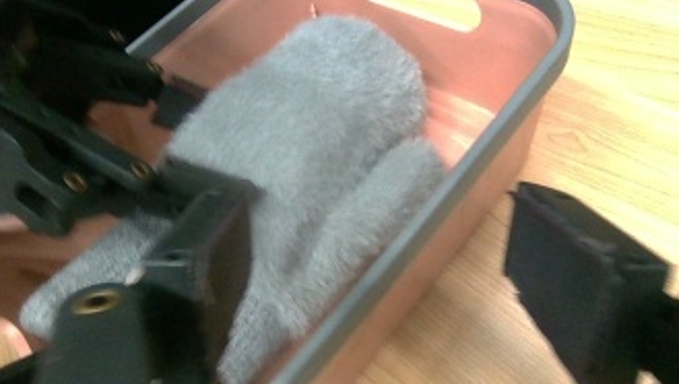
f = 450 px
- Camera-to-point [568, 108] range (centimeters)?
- 26.0 cm.
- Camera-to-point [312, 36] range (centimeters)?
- 22.9 cm.
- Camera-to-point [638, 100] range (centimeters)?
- 25.1 cm.
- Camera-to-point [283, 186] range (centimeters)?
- 19.1 cm.
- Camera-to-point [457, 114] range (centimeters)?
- 27.0 cm.
